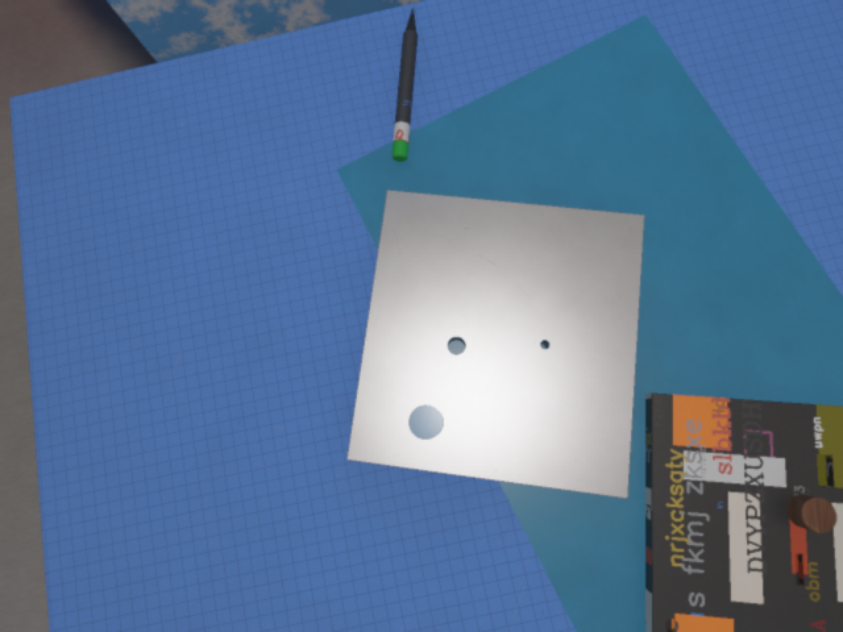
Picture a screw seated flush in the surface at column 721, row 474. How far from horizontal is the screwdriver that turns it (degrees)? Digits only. 90
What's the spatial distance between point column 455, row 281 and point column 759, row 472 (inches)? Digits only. 8.4
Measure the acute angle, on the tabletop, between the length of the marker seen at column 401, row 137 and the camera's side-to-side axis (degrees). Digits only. 86
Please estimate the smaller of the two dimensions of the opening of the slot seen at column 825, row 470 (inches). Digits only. 0.3
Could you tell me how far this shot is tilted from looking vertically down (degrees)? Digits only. 11
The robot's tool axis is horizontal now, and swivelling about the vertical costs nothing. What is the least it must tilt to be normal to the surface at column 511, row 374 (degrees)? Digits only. 90
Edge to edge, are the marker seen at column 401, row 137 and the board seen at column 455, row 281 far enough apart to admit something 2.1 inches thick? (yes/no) no
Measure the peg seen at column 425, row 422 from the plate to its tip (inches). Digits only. 1.2
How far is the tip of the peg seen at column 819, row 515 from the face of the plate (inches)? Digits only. 0.6
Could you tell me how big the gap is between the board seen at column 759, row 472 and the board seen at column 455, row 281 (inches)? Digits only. 0.5
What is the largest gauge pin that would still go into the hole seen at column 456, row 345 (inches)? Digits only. 0.5
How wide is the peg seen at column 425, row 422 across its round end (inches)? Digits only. 0.8
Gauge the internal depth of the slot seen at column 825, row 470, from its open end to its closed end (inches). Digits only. 0.3
